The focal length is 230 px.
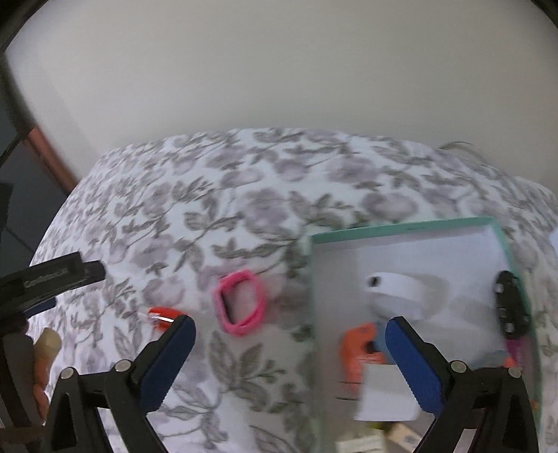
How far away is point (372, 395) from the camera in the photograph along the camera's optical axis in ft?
0.355

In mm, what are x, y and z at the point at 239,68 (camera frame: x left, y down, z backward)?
(75, -295, -353)

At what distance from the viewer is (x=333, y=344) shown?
0.177 m

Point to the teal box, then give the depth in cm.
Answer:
(401, 231), 21.0 cm

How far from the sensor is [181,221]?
0.307 meters

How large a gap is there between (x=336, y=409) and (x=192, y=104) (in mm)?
569

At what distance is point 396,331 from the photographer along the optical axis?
3.54 inches

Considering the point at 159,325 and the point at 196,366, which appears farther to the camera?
the point at 159,325

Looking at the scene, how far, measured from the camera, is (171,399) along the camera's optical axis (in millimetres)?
166

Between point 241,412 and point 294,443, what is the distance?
0.183 feet

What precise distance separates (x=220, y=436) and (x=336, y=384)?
119mm

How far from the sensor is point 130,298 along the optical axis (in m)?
0.247

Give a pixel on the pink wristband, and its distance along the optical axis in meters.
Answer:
(241, 308), 0.216 meters

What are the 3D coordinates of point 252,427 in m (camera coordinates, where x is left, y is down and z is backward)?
(0.026, 0.172, -0.144)

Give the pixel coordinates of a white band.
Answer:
(397,285)

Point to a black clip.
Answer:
[510, 304]

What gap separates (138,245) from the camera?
30.0 cm

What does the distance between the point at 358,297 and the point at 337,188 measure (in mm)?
143

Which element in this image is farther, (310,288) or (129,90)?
(129,90)

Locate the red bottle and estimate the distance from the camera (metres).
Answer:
(162,317), 0.205 metres

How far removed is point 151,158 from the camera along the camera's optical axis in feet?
1.509

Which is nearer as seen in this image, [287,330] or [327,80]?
[287,330]
